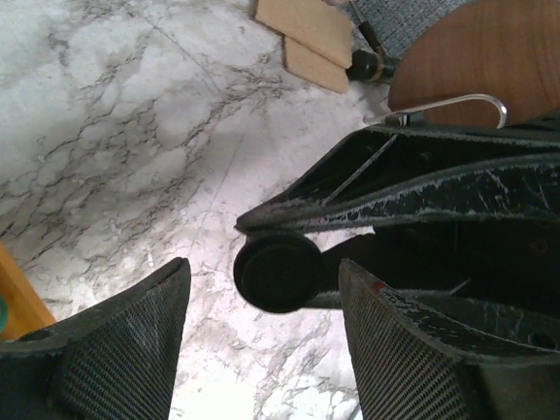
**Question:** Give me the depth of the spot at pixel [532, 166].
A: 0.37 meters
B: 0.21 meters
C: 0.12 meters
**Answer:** C: 0.12 meters

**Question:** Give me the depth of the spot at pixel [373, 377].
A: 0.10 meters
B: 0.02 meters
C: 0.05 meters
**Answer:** A: 0.10 meters

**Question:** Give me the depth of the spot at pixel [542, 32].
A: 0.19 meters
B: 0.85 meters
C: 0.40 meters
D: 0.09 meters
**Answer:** C: 0.40 meters

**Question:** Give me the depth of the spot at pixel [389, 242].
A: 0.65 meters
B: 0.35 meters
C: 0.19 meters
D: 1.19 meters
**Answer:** C: 0.19 meters

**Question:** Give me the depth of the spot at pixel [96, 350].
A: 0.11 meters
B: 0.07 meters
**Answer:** B: 0.07 meters

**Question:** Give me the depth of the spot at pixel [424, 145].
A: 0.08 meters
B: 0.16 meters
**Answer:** B: 0.16 meters

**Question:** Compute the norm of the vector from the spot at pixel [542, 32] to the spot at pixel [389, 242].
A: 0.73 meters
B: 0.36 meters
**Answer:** B: 0.36 meters

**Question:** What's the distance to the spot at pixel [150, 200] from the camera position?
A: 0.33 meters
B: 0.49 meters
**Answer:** A: 0.33 meters

